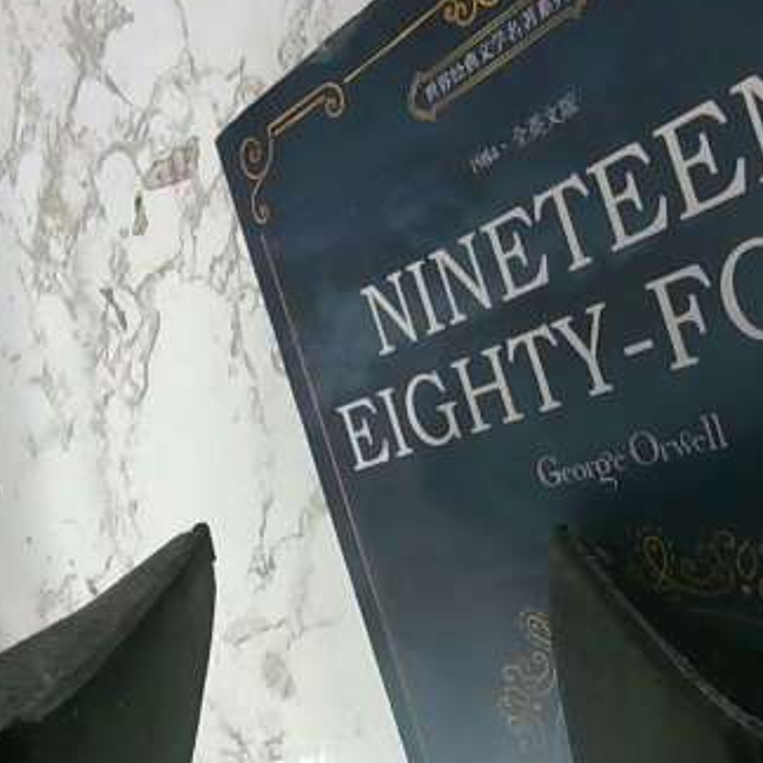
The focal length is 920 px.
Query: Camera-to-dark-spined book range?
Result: about 4.8 in
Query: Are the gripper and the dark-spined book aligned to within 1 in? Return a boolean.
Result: false
